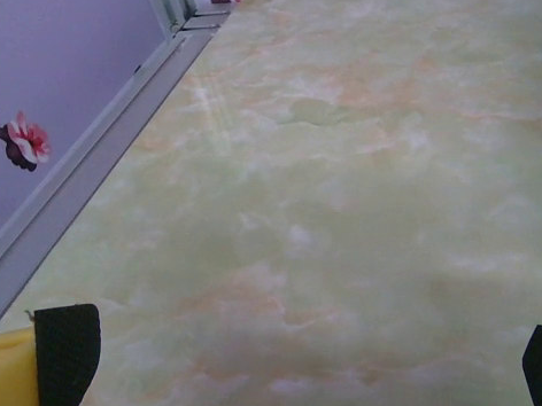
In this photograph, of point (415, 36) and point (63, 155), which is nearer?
point (415, 36)

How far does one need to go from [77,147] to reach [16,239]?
0.099m

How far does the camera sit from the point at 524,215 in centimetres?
19.5

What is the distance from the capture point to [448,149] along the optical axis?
0.233 m

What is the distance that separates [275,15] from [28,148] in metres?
0.229

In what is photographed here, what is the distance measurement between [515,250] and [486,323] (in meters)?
0.038

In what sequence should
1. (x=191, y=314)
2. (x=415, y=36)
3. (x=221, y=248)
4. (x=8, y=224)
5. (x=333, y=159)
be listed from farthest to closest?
1. (x=8, y=224)
2. (x=415, y=36)
3. (x=333, y=159)
4. (x=221, y=248)
5. (x=191, y=314)

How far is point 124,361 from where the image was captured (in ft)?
0.638

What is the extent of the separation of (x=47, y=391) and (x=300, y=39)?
0.319 metres

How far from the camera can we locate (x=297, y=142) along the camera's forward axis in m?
0.265

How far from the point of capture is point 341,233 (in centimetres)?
21.2

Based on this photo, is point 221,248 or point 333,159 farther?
point 333,159

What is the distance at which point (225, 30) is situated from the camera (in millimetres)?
392

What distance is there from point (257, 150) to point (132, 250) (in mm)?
89

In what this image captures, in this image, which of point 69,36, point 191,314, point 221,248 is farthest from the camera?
point 69,36

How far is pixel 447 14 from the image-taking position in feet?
1.080

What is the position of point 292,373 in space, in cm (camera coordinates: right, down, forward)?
(0.8, 6.4, 17.4)

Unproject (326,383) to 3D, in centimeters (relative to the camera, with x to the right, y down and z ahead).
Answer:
(2.1, 6.6, 16.8)

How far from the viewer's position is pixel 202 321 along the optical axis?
198 millimetres

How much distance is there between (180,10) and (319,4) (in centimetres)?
16.6

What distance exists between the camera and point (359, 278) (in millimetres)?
194

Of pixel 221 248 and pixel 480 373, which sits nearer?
pixel 480 373

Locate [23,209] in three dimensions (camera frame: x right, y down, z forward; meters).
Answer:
(-0.183, 0.004, 0.347)
